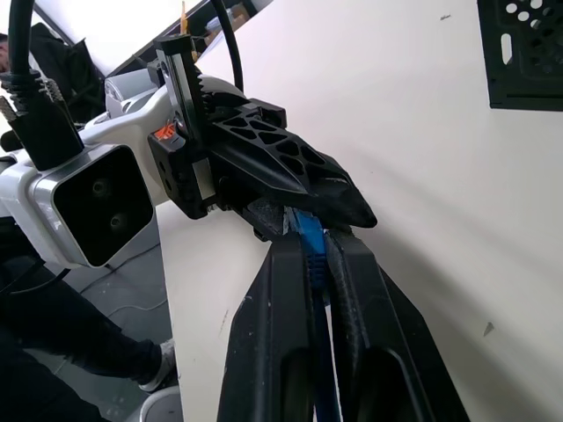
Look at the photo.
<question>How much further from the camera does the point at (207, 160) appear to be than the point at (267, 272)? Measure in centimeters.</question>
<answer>7.8 cm</answer>
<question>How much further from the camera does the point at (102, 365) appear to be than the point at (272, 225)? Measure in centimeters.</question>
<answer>77.3 cm</answer>
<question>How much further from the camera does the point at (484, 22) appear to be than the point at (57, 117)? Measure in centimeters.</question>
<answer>5.8 cm</answer>
